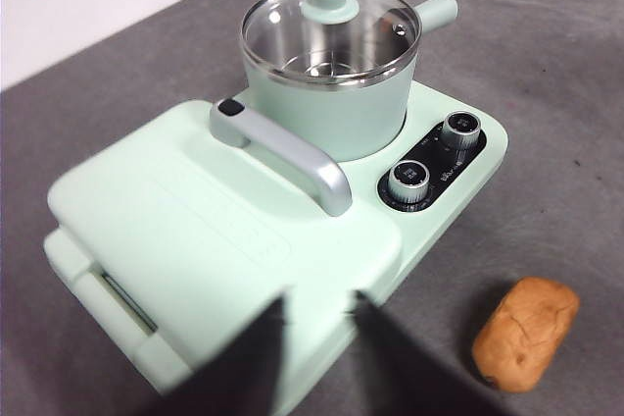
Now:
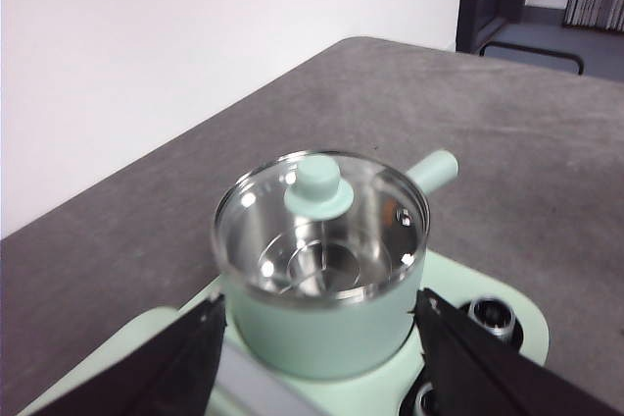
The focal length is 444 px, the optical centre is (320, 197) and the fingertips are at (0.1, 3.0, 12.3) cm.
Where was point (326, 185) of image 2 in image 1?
out of view
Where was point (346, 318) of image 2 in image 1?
[345, 100]
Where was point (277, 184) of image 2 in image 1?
[297, 8]
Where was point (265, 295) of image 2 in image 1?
[285, 77]
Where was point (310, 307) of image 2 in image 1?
[317, 86]
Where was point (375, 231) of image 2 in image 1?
[373, 59]
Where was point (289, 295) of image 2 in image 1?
[302, 77]
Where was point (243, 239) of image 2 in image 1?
[268, 48]
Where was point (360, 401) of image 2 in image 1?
[351, 175]
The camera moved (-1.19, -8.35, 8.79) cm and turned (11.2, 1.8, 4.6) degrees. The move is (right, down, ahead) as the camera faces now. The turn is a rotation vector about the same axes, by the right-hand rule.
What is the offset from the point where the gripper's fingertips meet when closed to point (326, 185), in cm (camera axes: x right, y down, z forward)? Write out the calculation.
Match in image 1: out of view, so can't triangulate
Depth ≈ 29.5 cm
Right of the camera = (x - centre x) × depth / focal length = (326 - 320) × 29.5 / 444 = 0.4 cm
Down from the camera = (y - centre y) × depth / focal length = (185 - 197) × 29.5 / 444 = -0.8 cm
Offset = (right, down, depth) - fingertips = (0.4, -0.8, 29.5) - (0.1, 3.0, 12.3) = (0.3, -3.8, 17.2) cm
Between the fingers? no
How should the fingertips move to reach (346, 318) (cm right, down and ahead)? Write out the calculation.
Match in image 1: (345, 100)
Lens distortion: small
Corrected for the turn = (345, 100) rotated by (-11.2, -1.8, -4.6) degrees = (326, 187)
Parallax in y = 187 - 318 = -131 px
Pixels from centre = 187 - 197 = -10 px
Depth = (focal length × move down - pixels from centre × move ahead) / parallax = (444 × (-8.35) - (-10) × 8.79) / (-131) = (-3707.4 - (-87.9)) / (-131) = -3619.5 / (-131) = 27.6 cm
Right of the camera = (x - centre x) × depth / focal length = (346 - 320) × 27.6 / 444 = 1.6 cm
Down from the camera = (y - centre y) × depth / focal length = (318 - 197) × 27.6 / 444 = 7.5 cm
Offset = (right, down, depth) - fingertips = (1.6, 7.5, 27.6) - (0.1, 3.0, 12.3) = (1.5, 4.5, 15.3) cm
Between the fingers? no
